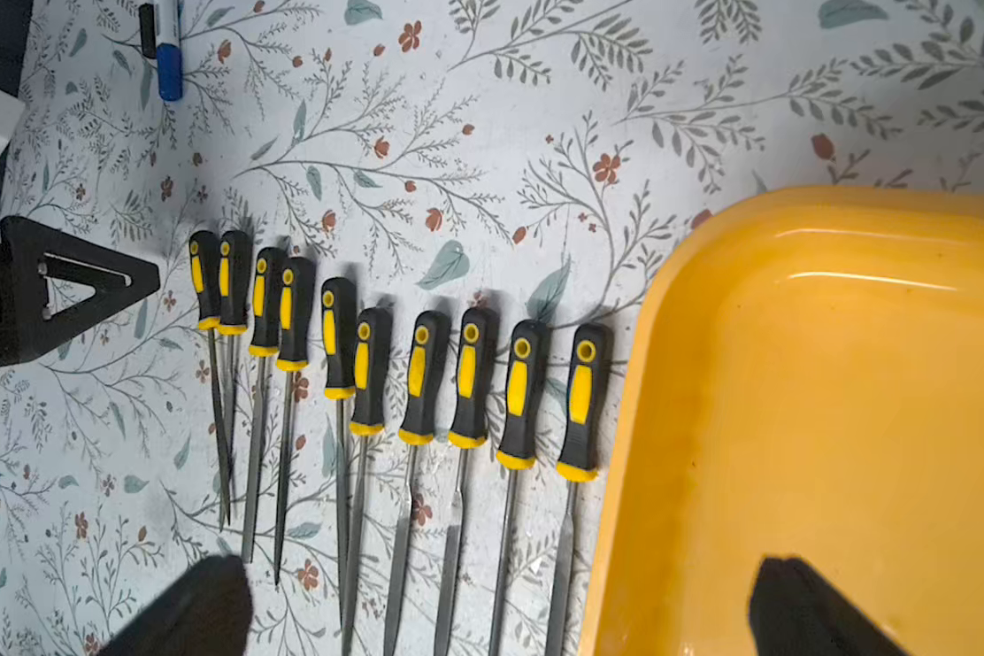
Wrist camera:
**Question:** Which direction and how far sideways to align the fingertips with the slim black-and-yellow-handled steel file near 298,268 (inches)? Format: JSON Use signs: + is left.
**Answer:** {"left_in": 4.9}

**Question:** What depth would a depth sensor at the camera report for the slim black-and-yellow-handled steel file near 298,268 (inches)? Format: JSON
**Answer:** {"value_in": 13.7}

